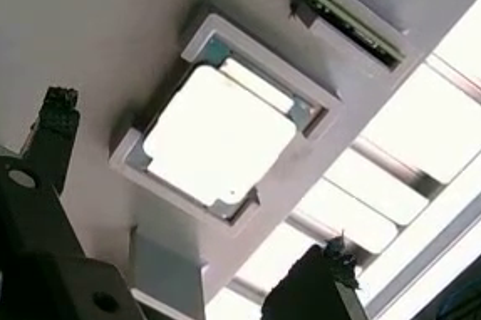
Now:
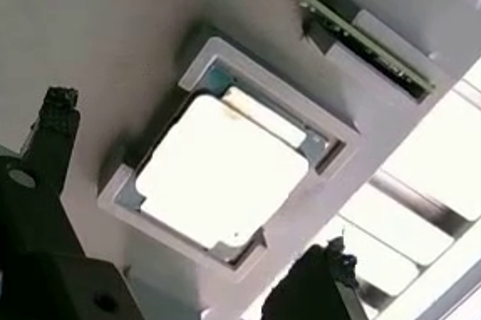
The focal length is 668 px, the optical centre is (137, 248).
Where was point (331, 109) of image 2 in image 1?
[316, 79]
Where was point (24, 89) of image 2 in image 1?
[44, 62]
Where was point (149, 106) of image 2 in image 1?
[156, 76]
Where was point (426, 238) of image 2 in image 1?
[404, 200]
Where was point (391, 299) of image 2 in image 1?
[373, 257]
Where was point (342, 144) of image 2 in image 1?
[326, 111]
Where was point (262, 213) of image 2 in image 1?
[255, 173]
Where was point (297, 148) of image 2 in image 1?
[286, 113]
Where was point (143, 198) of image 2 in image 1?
[149, 159]
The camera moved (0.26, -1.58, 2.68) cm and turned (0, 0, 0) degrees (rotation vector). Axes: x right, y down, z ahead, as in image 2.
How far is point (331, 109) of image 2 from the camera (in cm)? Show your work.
In image 1: (316, 79)
Lens distortion: small
Without the rotation = (316, 79) rotated by (0, 0, 0) degrees = (316, 79)
Parallax in y = 79 - 109 = -30 px
Pixels from centre = 79 - 248 = -169 px
Depth = (focal length * move down - pixels from centre * move ahead) / parallax = (668 * (-1.58) - (-169) * 2.68) / (-30) = (-1055.44 - (-452.92)) / (-30) = -602.52 / (-30) = 20.1 cm
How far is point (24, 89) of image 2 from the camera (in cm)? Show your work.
In image 1: (44, 62)
Lens distortion: small
Without the rotation = (44, 62) rotated by (0, 0, 0) degrees = (44, 62)
Parallax in y = 62 - 89 = -27 px
Pixels from centre = 62 - 248 = -186 px
Depth = (focal length * move down - pixels from centre * move ahead) / parallax = (668 * (-1.58) - (-186) * 2.68) / (-27) = (-1055.44 - (-498.48)) / (-27) = -556.96 / (-27) = 20.6 cm
